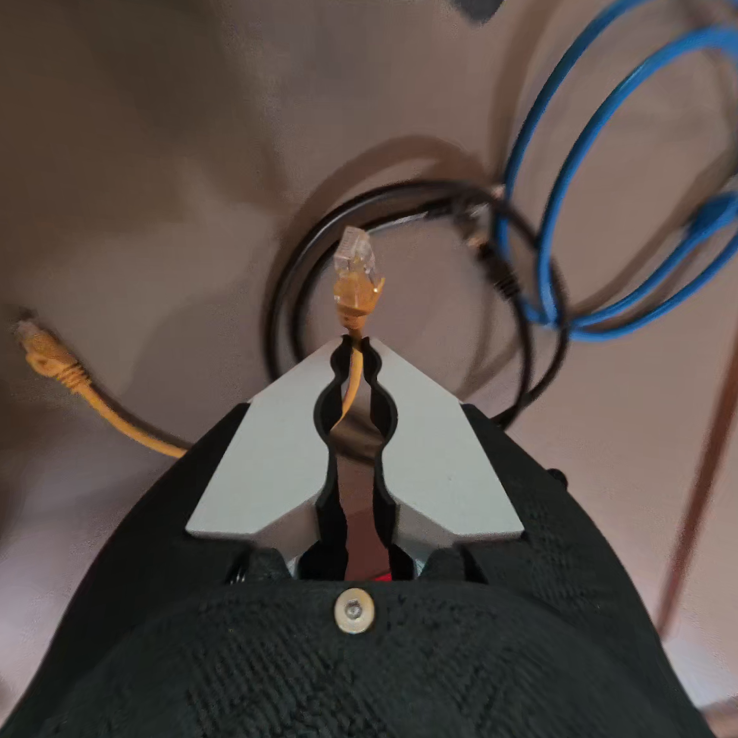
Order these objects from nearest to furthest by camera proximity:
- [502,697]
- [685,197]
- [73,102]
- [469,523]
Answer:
[502,697] → [469,523] → [73,102] → [685,197]

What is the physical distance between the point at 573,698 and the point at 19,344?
24.3 centimetres

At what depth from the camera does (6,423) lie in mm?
182

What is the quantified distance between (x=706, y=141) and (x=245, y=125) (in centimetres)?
24.4

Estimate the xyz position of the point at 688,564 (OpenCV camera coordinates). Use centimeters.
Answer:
(29.6, 18.1, 33.2)

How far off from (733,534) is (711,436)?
0.420ft

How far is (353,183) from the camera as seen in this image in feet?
0.566

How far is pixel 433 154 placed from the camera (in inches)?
6.88

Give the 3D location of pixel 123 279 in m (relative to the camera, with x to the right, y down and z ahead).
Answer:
(-0.122, -0.045, 0.168)

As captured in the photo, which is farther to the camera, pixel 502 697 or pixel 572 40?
pixel 572 40

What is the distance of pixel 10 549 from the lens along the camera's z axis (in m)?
0.208

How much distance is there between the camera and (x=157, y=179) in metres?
0.157

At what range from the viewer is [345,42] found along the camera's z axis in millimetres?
153

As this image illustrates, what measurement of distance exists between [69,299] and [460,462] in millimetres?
198

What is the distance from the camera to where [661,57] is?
14.6 cm

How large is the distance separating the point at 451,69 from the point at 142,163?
0.149 meters

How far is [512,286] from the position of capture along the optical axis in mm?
185

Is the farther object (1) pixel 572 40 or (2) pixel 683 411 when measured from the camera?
(2) pixel 683 411

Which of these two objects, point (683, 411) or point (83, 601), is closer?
point (83, 601)

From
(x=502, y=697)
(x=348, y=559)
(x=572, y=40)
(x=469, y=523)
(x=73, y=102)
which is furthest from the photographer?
(x=348, y=559)

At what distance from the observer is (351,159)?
0.554 feet

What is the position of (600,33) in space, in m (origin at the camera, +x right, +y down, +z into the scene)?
(0.110, -0.160, 0.169)

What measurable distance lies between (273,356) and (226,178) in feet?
0.292
